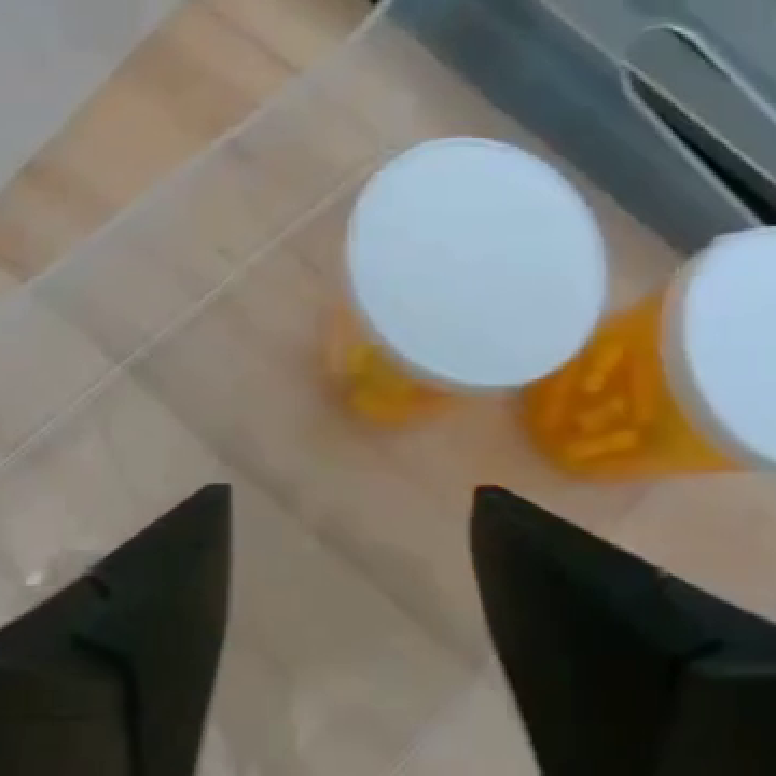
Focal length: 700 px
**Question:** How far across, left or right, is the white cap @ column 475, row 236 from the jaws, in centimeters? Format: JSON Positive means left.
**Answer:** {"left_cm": -2.1}

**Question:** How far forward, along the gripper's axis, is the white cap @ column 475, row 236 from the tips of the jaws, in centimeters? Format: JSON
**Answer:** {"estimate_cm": 2.8}

